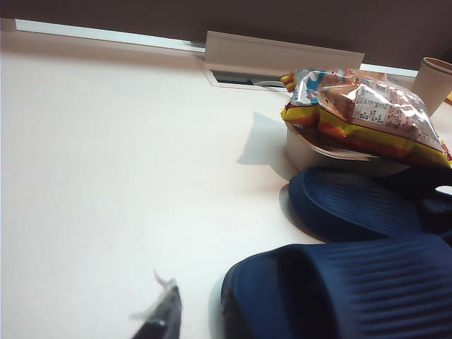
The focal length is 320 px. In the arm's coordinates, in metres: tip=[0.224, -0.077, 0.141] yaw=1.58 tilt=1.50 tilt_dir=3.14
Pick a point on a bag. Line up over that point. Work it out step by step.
Bag: pixel (364, 114)
Going straight down, the gripper lands: below the image
Offset right in the image ≈ 0.143 m
Offset up in the image ≈ 0.243 m
Image right, in the arm's axes = (cos(yaw), sin(yaw)) = (cos(1.58), sin(1.58)) = (-0.009, 1.000)
Image up, in the arm's axes = (-sin(yaw), cos(yaw)) = (-1.000, -0.009)
Move = offset right × image right + offset up × image up = 0.143 × (-0.009, 1.000) + 0.243 × (-1.000, -0.009) = (-0.244, 0.141) m
New position = tip + move = (0.224, -0.077) + (-0.244, 0.141) = (-0.020, 0.064) m
Distance to move = √((-0.244)² + 0.141²) = 0.282 m
Lined up before moving (within 0.02 m)? 0.282 ≥ 0.02, so no
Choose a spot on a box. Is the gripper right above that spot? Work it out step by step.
Box: pixel (332, 159)
Going straight down, the gripper lands: below the image
Offset right in the image ≈ 0.125 m
Offset up in the image ≈ 0.231 m
Image right, in the arm's axes = (cos(yaw), sin(yaw)) = (cos(1.58), sin(1.58)) = (-0.009, 1.000)
Image up, in the arm's axes = (-sin(yaw), cos(yaw)) = (-1.000, -0.009)
Move = offset right × image right + offset up × image up = 0.125 × (-0.009, 1.000) + 0.231 × (-1.000, -0.009) = (-0.232, 0.123) m
New position = tip + move = (0.224, -0.077) + (-0.232, 0.123) = (-0.008, 0.046) m
Distance to move = √((-0.232)² + 0.123²) = 0.263 m
Lined up (within 0.02 m)? 0.263 ≥ 0.02, so no
